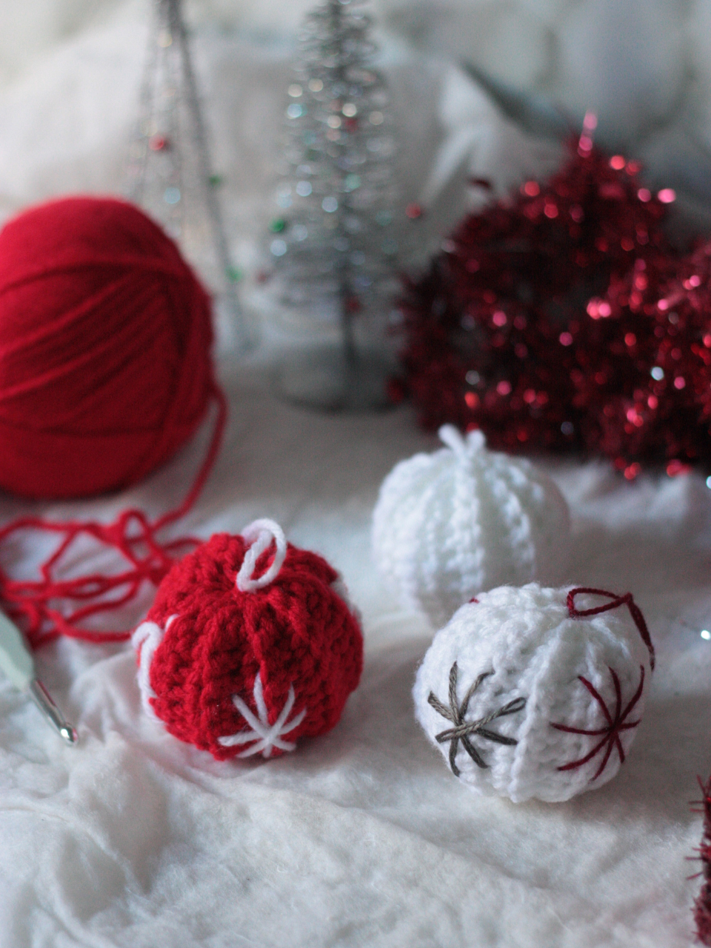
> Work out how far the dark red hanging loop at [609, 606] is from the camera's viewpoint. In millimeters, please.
375 mm
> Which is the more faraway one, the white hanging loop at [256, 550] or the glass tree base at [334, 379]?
the glass tree base
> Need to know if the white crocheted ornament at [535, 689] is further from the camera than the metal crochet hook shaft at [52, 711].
no
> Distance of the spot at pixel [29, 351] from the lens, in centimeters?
47.6 cm
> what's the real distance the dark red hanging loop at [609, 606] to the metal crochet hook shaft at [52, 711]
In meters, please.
0.171 m
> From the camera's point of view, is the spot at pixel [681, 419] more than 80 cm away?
no
